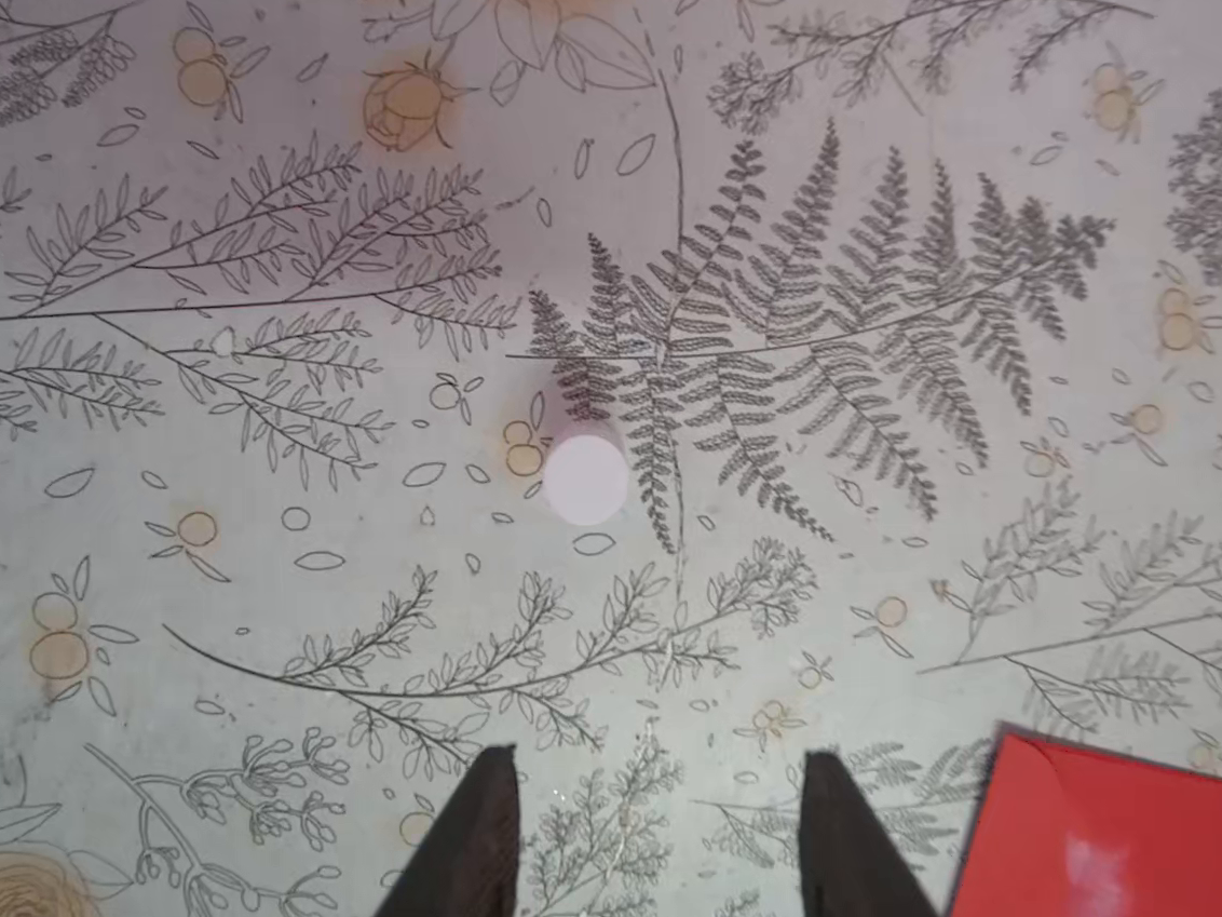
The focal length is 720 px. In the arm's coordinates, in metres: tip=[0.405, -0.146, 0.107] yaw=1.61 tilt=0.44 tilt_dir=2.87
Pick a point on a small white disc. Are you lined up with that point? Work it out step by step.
Small white disc: at (587, 480)
Where the gripper would land: (630, 559)
Offset right in the image: about -0.011 m
Offset up in the image: about 0.023 m
Image right, in the arm's axes = (cos(yaw), sin(yaw)) = (cos(1.61), sin(1.61)) = (-0.039, 0.999)
Image up, in the arm's axes = (-sin(yaw), cos(yaw)) = (-0.999, -0.039)
Move = offset right * image right + offset up * image up = -0.011 * (-0.039, 0.999) + 0.023 * (-0.999, -0.039) = (-0.023, -0.012) m
Target = tip + move = (0.405, -0.146) + (-0.023, -0.012) = (0.382, -0.158) m
Distance to move = sqrt((-0.023)^2 + (-0.012)^2) = 0.026 m
Lined up (within 0.02 m)? 0.026 >= 0.02, so no
